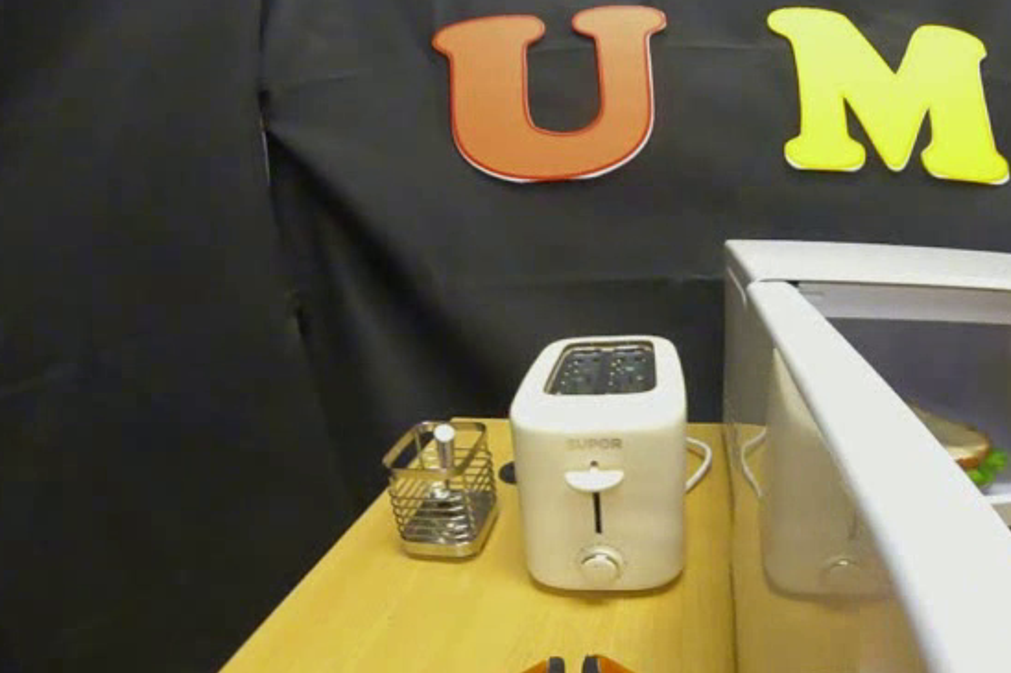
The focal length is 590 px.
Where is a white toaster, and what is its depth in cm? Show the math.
Pixel: (598, 404)
Endpoints: (515, 463), (685, 463)
Apparent size = 685 - 515 = 170 px
Actual size ≈ 10.9 cm
Distance = focal length · actual size / apparent size = 590 · 10.9 / 170 = 37.8 cm
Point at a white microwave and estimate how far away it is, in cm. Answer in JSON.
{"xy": [917, 653], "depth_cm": 8.7}
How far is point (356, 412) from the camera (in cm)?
78.8
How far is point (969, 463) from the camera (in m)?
0.402
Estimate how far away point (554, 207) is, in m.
0.701
